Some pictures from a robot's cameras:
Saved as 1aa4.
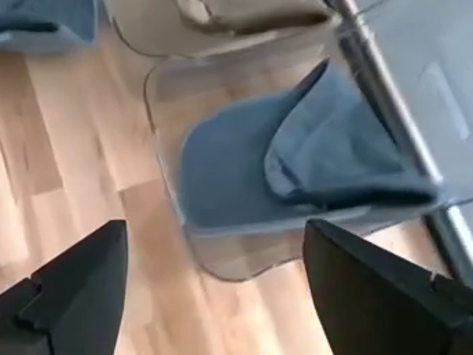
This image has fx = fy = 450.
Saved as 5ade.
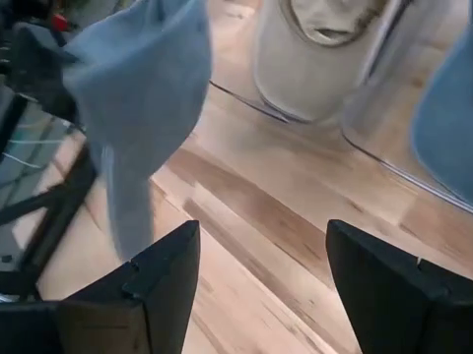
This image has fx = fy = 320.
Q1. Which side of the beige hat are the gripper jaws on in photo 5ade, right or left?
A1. left

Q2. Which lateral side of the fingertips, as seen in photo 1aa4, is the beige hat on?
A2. left

